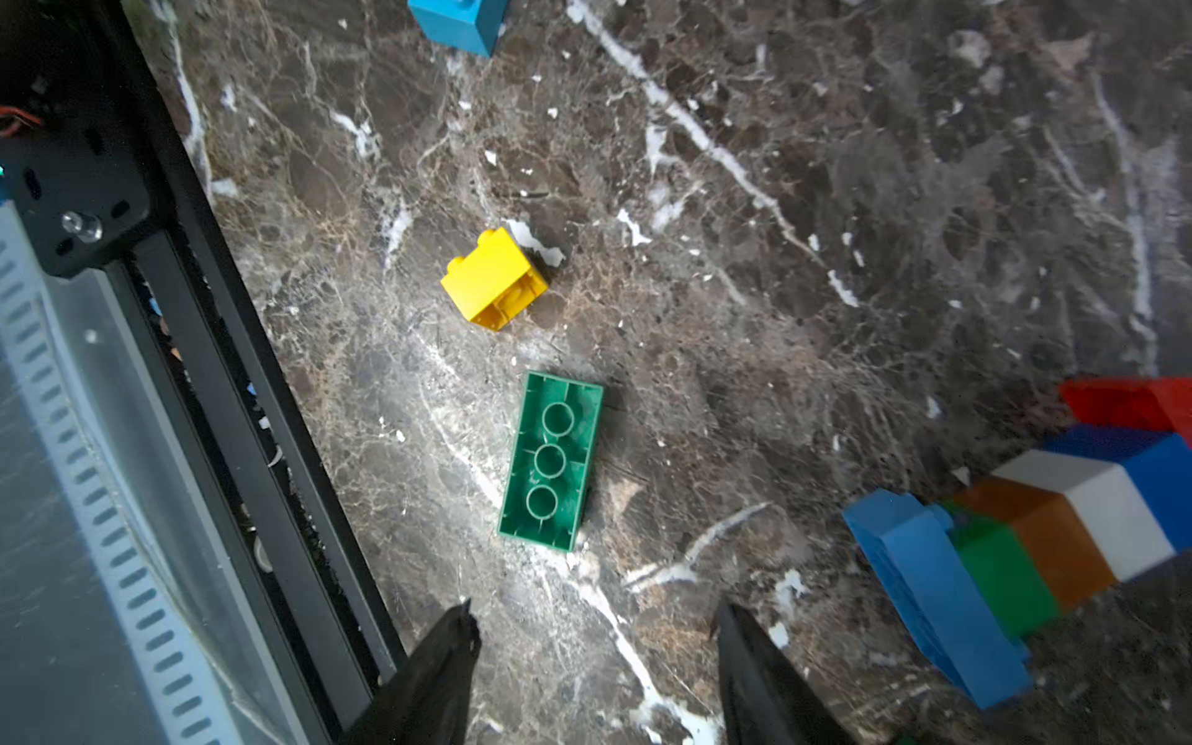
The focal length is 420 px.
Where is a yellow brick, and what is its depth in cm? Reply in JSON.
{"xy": [495, 278], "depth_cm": 16.0}
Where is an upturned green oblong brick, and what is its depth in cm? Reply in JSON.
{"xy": [550, 461], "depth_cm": 17.2}
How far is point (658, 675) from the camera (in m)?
0.19
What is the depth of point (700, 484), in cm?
18.3
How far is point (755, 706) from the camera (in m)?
0.07
